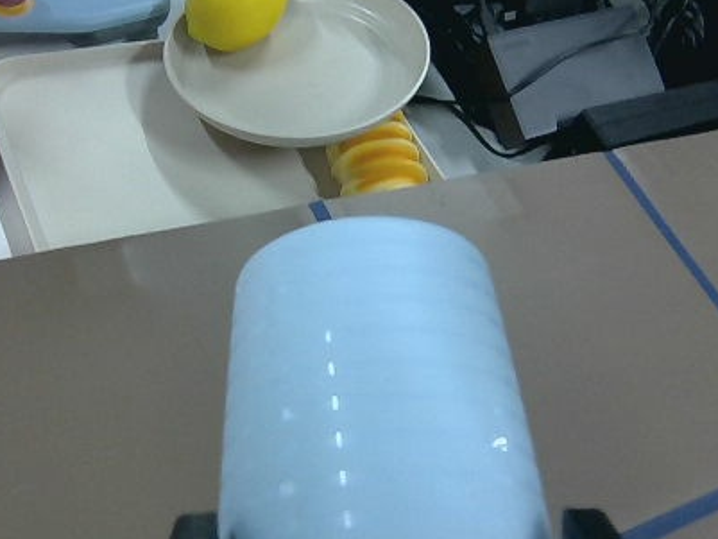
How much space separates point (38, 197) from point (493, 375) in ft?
1.449

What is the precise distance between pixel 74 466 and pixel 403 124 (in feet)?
1.186

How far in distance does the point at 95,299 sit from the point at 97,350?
2.9cm

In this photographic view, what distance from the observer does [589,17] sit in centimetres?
67.1

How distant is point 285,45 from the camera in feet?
2.105

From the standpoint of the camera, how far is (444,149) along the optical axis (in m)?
0.657

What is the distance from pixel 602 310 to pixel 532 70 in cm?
21.6

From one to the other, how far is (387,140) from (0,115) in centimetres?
26.7

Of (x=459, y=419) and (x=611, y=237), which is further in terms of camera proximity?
(x=611, y=237)

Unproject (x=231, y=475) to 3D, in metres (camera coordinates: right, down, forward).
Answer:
(-0.023, 0.038, 0.152)

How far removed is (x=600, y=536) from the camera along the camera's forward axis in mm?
142

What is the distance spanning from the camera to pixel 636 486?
1.479ft

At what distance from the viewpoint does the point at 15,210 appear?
511 mm

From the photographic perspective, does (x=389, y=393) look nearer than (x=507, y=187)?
Yes

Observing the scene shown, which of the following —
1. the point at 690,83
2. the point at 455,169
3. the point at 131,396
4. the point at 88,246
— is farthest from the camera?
the point at 690,83

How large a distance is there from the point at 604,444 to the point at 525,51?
0.320 meters

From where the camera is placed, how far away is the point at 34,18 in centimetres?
58.3

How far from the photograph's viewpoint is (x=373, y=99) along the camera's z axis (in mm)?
608

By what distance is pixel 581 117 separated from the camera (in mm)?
630

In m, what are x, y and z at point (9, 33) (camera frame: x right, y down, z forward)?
(-0.245, -0.166, 0.573)

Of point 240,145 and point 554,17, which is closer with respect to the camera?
point 240,145

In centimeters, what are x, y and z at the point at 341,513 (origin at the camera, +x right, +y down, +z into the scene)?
(-0.3, 3.9, 13.3)

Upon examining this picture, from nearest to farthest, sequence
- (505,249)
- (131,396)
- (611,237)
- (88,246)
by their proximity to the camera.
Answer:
(131,396) < (88,246) < (505,249) < (611,237)
